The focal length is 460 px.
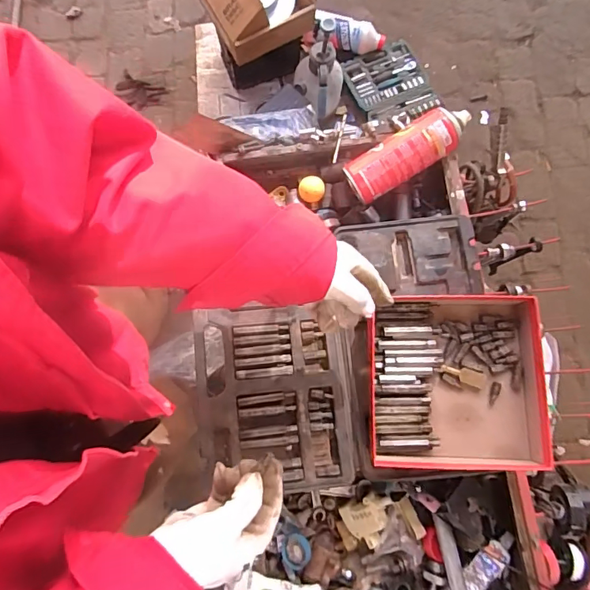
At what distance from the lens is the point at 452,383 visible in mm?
601

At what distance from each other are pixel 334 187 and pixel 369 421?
13.30 inches

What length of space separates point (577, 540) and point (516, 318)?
12.03 inches

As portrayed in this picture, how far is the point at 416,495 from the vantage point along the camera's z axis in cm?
61.9

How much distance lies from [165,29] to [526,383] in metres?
1.487

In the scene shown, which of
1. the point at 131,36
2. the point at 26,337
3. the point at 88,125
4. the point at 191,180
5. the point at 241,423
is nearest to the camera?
the point at 26,337

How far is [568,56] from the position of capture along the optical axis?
149.6cm

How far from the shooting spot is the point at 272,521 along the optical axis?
1.437ft

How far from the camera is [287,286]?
0.409 meters

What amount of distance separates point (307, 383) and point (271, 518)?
0.194 metres

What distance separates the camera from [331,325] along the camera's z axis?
0.488m

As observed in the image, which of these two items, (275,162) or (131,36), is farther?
(131,36)

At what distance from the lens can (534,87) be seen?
4.815 feet

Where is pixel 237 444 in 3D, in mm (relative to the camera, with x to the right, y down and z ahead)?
(-73, 186, 581)

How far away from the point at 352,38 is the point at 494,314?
1163 mm

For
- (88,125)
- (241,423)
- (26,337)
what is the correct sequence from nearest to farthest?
(26,337)
(88,125)
(241,423)

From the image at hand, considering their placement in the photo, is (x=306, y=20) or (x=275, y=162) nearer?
(x=275, y=162)

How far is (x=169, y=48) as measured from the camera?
1.459 m

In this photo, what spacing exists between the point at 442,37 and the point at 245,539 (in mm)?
1612

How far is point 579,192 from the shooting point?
1422 millimetres

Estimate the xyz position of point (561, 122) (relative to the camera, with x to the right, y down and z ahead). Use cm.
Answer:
(83.5, -54.4, 145.9)

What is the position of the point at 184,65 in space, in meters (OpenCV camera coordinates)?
(-0.358, -0.745, 1.438)

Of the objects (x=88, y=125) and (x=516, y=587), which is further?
(x=516, y=587)
